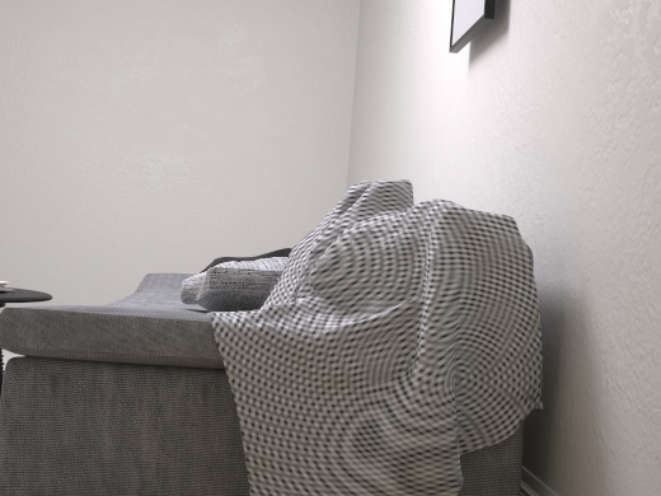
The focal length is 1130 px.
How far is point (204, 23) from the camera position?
8490mm

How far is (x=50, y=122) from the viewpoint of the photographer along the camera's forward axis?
27.6 feet

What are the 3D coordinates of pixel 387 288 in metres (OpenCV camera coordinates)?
(0.12, 0.08, 2.35)

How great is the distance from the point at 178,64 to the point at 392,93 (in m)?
2.98

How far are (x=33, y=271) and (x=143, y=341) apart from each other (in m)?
6.42

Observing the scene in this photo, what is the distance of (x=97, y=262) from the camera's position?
27.7ft

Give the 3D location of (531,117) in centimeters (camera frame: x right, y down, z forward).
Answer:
(51, -33, 280)

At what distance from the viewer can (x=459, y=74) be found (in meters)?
3.91

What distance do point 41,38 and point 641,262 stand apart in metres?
7.18

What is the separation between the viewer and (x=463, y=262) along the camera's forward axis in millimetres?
2320

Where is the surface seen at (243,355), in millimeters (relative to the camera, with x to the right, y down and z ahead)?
(-172, 212, 2251)

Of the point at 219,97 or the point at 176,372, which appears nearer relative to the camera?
the point at 176,372

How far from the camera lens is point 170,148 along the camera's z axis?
334 inches

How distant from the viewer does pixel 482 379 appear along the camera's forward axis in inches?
91.7

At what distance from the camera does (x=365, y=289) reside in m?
2.36

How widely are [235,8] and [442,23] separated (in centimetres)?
440

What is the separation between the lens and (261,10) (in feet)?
28.0

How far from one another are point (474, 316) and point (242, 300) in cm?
91

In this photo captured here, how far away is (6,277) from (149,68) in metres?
1.88

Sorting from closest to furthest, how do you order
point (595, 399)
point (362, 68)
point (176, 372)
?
point (595, 399), point (176, 372), point (362, 68)

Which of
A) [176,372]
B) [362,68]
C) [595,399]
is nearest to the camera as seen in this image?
[595,399]

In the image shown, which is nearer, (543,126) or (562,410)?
(562,410)

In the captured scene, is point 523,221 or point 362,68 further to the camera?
point 362,68
